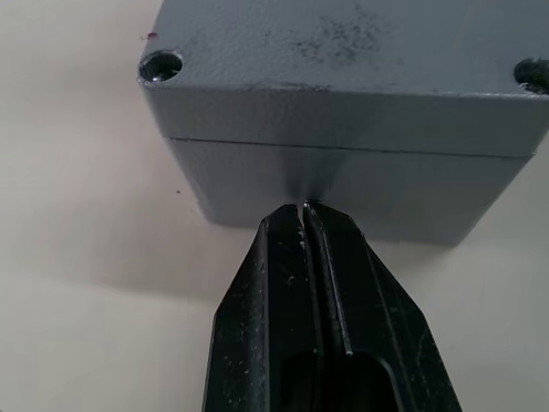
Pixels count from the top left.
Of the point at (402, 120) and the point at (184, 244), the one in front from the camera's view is the point at (402, 120).
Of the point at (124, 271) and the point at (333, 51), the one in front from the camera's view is the point at (333, 51).
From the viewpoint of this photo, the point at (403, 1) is 76 mm away.
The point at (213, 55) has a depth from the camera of 72 mm.
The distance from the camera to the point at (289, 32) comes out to 74 mm.
